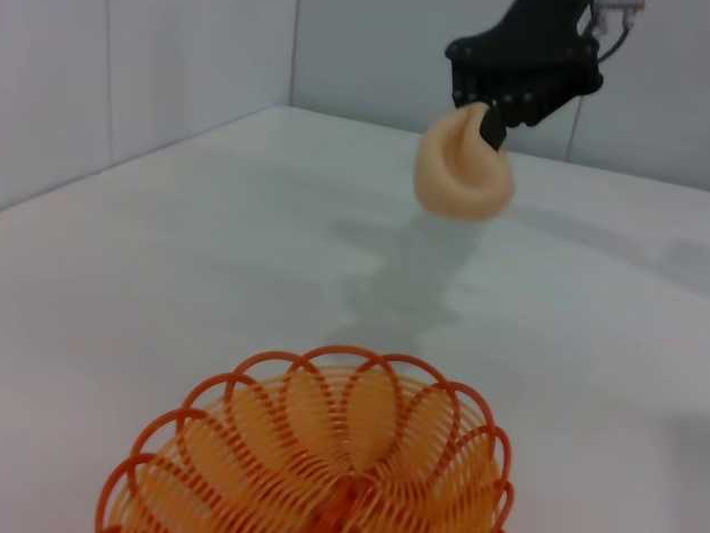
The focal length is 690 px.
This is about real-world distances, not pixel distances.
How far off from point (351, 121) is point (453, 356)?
0.56 m

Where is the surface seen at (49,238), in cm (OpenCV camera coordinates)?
(-21.9, -2.0, 49.6)

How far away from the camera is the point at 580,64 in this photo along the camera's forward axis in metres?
0.40

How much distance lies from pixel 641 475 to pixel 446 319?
6.30 inches

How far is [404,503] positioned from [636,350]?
245 mm

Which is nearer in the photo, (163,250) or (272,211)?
(163,250)

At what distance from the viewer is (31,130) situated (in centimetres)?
52.4

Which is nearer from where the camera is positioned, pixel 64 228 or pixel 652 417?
pixel 652 417

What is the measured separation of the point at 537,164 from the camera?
85.5cm

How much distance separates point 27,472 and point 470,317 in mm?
291

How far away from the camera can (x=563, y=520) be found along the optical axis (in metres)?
0.32

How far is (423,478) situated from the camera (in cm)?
31.3

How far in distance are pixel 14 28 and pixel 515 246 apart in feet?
1.39

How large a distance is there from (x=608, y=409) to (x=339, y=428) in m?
0.17

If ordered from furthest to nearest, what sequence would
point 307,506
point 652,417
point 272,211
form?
point 272,211, point 652,417, point 307,506

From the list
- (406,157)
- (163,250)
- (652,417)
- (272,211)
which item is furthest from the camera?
(406,157)

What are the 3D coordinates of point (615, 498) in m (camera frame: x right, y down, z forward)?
(0.127, 0.113, 0.339)

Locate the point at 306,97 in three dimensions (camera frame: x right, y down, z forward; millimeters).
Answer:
(-66, -230, 939)

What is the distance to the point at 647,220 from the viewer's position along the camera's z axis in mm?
720

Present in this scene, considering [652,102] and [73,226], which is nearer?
[73,226]

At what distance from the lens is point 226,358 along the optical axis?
39.5cm

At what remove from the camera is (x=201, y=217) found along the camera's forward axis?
569 mm

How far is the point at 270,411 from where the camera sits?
325 millimetres
